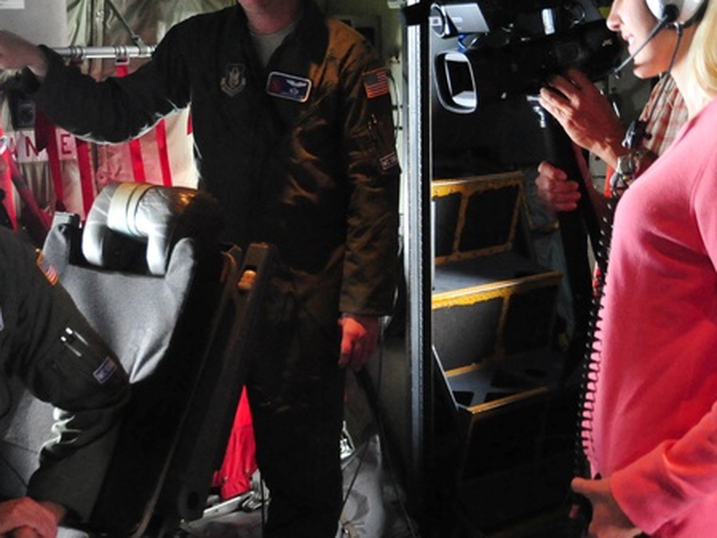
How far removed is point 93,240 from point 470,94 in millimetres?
895

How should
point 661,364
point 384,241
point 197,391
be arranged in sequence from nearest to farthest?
point 661,364, point 197,391, point 384,241

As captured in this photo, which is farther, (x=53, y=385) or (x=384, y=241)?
(x=384, y=241)

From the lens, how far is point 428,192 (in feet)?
13.8

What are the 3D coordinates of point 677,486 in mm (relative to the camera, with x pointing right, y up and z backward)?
(439, -298, -1739)

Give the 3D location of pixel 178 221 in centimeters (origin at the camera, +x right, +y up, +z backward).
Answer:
(-36, 10, -262)

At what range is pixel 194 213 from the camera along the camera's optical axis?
103 inches

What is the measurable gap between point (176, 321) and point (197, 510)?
1.24 feet

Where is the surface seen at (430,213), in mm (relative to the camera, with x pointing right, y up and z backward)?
(237, 183, -4213)

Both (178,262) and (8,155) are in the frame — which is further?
(8,155)

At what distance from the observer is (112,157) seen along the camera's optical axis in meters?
4.26

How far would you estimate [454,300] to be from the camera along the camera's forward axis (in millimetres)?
4579

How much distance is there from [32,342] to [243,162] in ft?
3.57

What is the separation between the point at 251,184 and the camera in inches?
136

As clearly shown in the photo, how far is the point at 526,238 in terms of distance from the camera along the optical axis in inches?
199

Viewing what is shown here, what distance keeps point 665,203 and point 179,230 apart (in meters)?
1.15

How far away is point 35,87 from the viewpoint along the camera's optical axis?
3375mm

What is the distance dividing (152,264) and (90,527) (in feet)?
1.80

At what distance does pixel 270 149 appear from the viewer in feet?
11.3

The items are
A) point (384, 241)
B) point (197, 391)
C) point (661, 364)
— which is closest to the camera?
point (661, 364)

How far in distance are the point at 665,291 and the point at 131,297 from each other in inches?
51.6

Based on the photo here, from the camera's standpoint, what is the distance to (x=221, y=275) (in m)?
2.57
